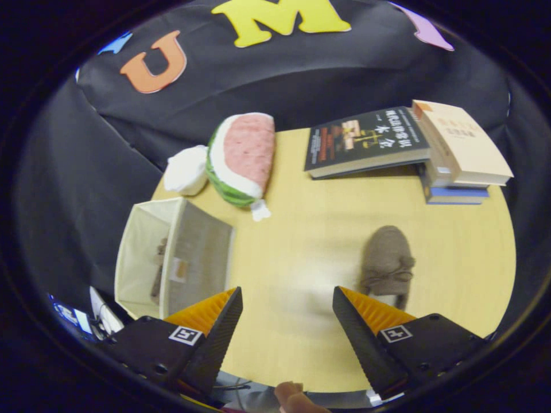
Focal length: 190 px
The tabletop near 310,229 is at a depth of 35.7 centimetres.
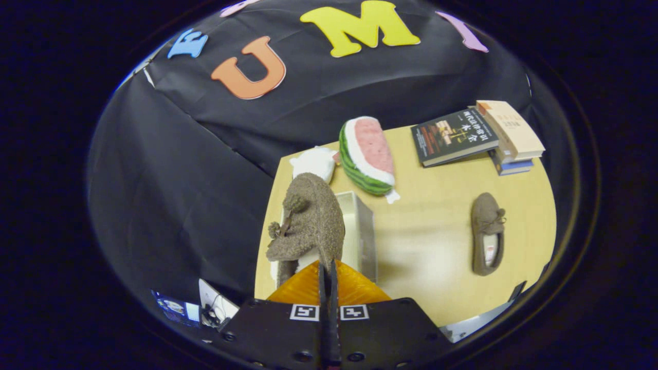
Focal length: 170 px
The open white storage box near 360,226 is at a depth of 31.8 centimetres.
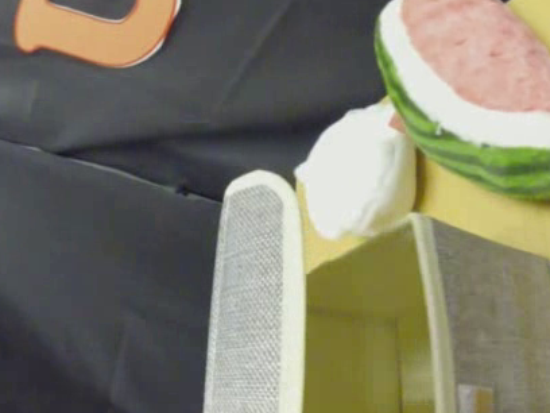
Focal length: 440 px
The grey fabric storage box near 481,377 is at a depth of 18.5 centimetres.
